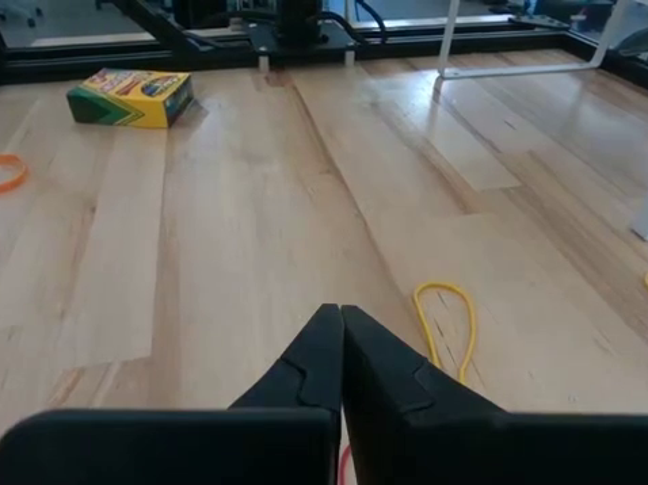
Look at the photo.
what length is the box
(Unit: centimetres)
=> About 11.0 cm
